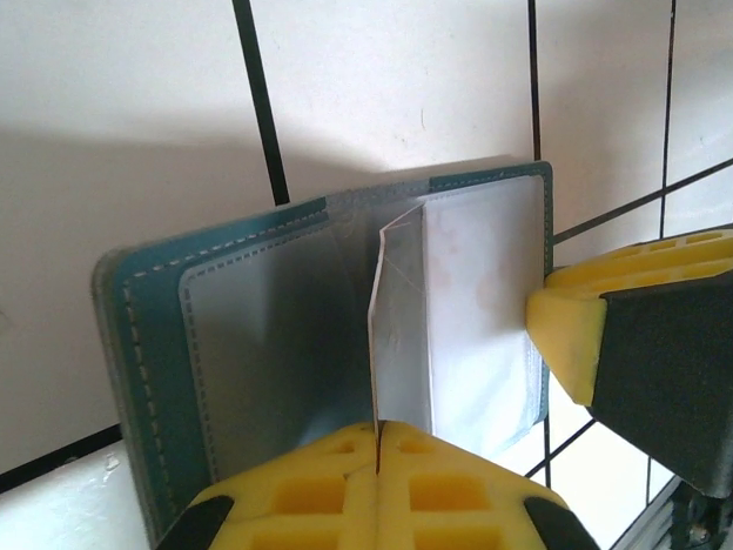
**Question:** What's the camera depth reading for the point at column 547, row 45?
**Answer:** About 15.8 centimeters.

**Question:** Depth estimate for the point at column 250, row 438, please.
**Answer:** About 10.1 centimeters.

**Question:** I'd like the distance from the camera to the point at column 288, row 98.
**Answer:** About 10.9 centimeters.

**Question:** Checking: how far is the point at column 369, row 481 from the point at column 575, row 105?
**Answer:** About 16.1 centimeters.

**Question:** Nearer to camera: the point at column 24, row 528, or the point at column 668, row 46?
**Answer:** The point at column 24, row 528.

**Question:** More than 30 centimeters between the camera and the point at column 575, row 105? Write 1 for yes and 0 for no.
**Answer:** 0

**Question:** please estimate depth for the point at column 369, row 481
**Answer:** About 6.8 centimeters.

